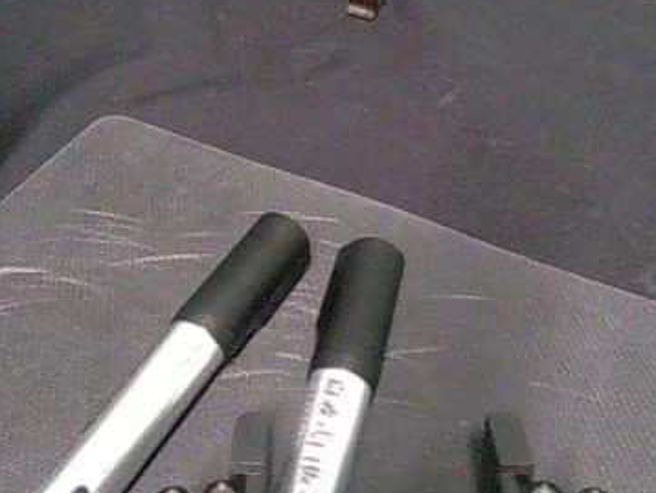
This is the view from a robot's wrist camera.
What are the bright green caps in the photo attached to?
The caps are black, not green; they're on markers.

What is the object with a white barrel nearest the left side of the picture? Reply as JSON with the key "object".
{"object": "marker"}

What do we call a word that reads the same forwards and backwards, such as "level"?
A word that reads the same in both directions is called a palindrome.

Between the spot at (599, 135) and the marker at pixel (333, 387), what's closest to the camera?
The marker at pixel (333, 387).

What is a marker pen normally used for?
Writing or drawing

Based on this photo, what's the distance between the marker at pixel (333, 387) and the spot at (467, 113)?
0.148 m.

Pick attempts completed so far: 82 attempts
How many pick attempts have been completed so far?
82 attempts

